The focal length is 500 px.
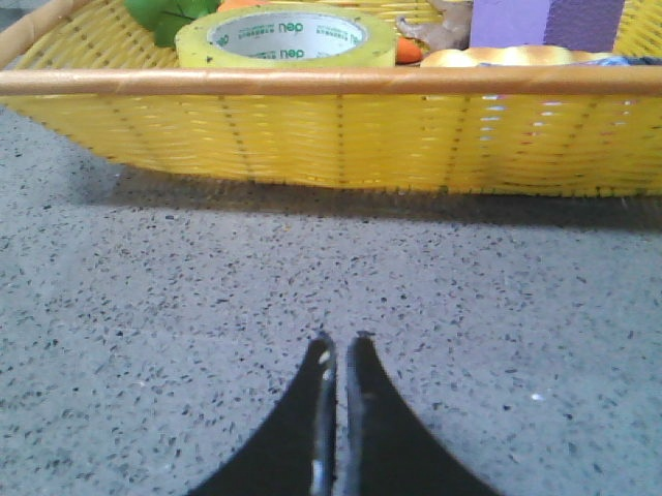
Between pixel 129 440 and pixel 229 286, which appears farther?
pixel 229 286

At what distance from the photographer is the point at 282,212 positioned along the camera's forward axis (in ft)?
0.768

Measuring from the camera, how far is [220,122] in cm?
20.1

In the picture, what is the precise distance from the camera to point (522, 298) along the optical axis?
0.189m

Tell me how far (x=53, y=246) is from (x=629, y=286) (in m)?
0.232

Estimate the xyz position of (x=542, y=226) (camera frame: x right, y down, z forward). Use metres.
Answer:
(0.091, -0.005, 0.223)

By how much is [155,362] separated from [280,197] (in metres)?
0.102

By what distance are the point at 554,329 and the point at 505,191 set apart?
0.246 feet

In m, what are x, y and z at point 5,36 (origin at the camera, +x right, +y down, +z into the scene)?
(-0.152, -0.092, 0.235)

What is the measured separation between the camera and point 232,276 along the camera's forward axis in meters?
0.200

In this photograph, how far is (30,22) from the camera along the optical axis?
0.252 m

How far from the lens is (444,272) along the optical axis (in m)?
0.201

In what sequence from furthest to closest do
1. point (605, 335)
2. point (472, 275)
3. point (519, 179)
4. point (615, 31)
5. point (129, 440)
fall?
1. point (615, 31)
2. point (519, 179)
3. point (472, 275)
4. point (605, 335)
5. point (129, 440)

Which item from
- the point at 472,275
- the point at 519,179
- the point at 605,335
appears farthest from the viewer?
the point at 519,179

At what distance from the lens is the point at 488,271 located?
0.201m

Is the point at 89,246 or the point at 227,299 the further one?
the point at 89,246

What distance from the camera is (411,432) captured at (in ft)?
0.251

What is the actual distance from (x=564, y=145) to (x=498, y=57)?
91mm

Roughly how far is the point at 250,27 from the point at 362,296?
0.181 meters

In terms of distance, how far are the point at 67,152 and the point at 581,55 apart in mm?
279

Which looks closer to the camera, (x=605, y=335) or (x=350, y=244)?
(x=605, y=335)

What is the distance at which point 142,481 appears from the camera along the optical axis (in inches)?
5.43

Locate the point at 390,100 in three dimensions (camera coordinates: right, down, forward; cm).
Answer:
(2.0, -4.9, 18.1)
